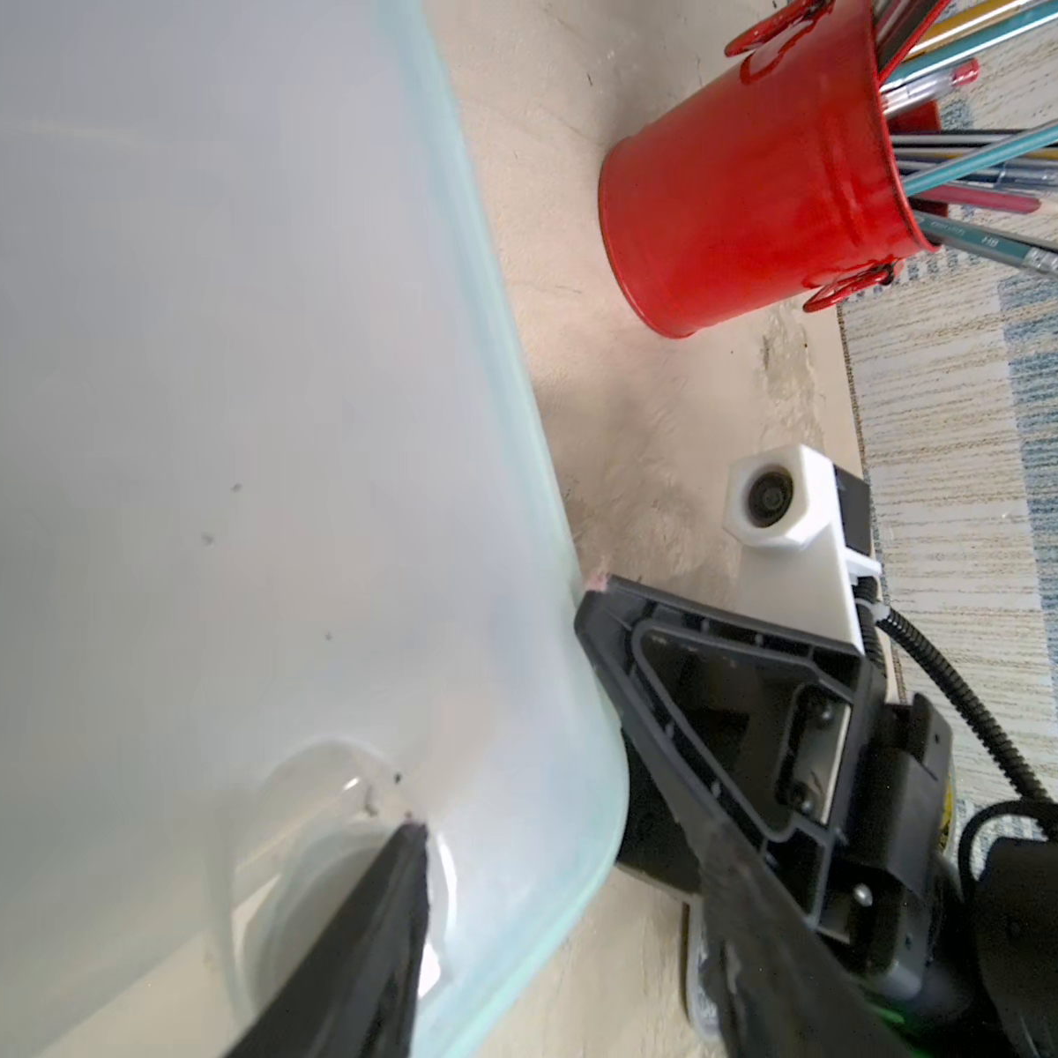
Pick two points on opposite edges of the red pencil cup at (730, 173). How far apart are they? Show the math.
True size ≈ 10.7 cm
Edges: (599, 208), (888, 133)
Size in the image = √((888 - 599)² + (208 - 133)²) = 299 px
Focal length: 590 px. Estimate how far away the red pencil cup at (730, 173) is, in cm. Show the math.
Distance from the camera = focal length · true size / size in the image = 590 · 10.7 / 299 = 21.1 cm
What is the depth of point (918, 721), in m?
0.162
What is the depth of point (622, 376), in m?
0.251
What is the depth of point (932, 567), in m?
0.512
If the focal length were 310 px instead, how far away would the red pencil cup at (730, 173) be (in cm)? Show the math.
Distance from the camera = focal length · true size / size in the image = 310 · 10.7 / 299 = 11.1 cm
